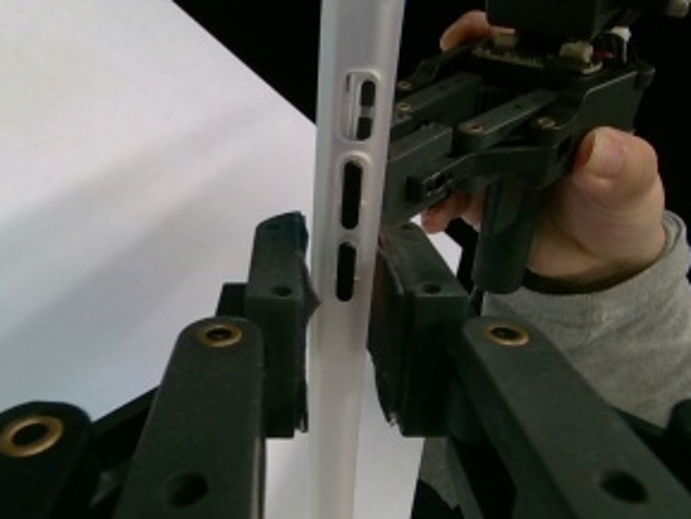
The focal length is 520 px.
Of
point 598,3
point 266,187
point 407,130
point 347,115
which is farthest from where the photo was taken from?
point 266,187

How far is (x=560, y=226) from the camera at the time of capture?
0.278 meters

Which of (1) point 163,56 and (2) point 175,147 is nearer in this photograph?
(2) point 175,147

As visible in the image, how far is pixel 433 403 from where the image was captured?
0.084 m

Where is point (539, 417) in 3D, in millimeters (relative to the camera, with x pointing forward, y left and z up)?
(60, -22, -18)

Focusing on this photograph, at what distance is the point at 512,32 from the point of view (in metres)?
0.248

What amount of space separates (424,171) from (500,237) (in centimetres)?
11.0

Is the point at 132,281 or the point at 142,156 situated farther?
the point at 142,156

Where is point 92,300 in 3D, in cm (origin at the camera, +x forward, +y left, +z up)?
(24.1, 12.3, -2.0)

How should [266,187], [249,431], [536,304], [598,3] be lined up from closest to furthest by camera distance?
[249,431]
[598,3]
[536,304]
[266,187]

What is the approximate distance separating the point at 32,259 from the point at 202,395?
0.707 ft

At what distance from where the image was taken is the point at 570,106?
21.2cm

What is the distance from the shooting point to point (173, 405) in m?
0.060

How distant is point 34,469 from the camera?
5.2cm

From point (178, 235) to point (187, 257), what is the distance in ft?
0.053

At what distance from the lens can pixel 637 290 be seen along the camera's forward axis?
28.8cm

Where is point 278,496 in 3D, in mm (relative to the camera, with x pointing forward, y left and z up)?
(241, 32, -111)

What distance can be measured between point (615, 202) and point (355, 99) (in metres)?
0.196

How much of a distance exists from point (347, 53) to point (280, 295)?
0.131ft

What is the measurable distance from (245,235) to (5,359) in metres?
0.177

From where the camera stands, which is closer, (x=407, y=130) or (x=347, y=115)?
(x=347, y=115)

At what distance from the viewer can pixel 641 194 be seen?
235mm

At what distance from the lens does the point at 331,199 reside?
8.9cm
